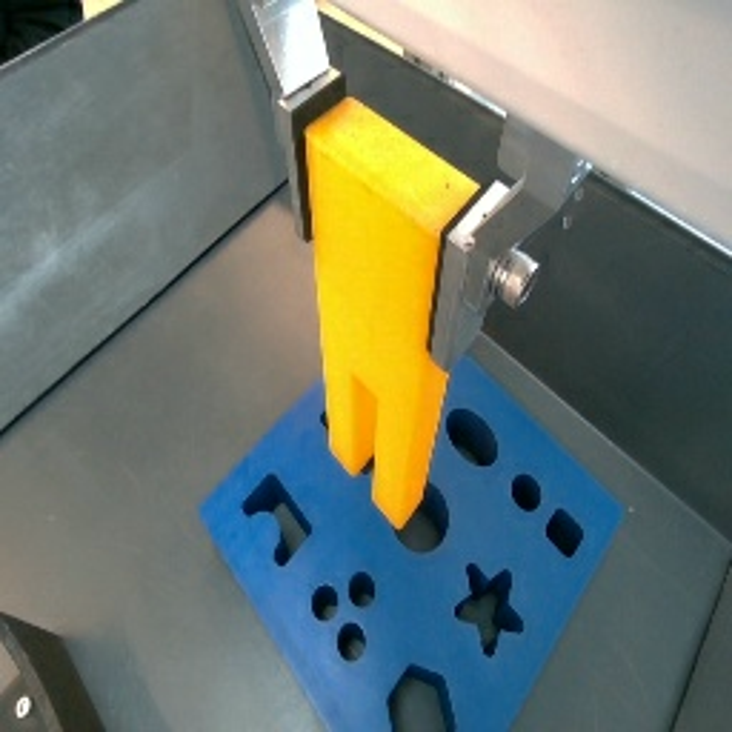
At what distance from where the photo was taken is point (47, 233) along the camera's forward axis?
444mm

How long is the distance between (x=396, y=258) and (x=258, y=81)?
502 millimetres

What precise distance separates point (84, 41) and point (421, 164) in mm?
504

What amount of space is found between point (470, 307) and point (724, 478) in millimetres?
356

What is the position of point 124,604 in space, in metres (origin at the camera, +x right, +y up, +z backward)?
(-0.188, -0.145, -0.356)

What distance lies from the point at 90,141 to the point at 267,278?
21.1 centimetres

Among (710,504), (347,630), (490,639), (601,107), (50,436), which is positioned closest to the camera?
(601,107)

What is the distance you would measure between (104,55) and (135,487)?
345 mm

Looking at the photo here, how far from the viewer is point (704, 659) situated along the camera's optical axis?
321 millimetres

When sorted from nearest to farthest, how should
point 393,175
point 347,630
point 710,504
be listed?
1. point 393,175
2. point 347,630
3. point 710,504

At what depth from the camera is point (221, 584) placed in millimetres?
361

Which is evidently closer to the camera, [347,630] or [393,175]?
[393,175]

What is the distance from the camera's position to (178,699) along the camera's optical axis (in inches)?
12.87

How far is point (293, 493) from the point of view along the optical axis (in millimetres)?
340

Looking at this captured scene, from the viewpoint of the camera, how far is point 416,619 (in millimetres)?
300

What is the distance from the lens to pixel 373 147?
126mm

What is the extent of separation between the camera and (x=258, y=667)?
33.5 cm

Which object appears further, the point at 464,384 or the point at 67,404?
the point at 67,404

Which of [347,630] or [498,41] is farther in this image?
[347,630]

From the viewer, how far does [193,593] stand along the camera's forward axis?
0.359m

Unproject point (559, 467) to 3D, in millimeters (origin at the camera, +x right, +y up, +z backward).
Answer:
(155, -59, -343)

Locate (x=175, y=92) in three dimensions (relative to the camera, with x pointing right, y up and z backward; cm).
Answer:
(-20.7, 23.3, -50.4)

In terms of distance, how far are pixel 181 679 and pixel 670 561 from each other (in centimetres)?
39.2
